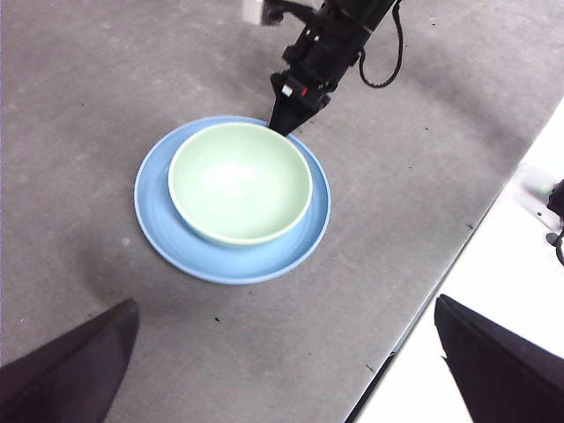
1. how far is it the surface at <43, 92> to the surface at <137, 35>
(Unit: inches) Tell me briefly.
About 6.7 in apart.
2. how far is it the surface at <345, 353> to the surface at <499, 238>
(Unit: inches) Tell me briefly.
About 9.5 in apart.
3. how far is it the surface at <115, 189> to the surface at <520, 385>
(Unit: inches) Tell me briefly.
About 18.5 in apart.
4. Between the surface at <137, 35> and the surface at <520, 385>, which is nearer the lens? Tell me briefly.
Closer: the surface at <520, 385>
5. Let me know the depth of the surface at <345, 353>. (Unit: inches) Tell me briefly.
15.7 in or so.
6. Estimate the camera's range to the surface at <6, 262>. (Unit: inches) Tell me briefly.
Somewhere near 16.5 in.
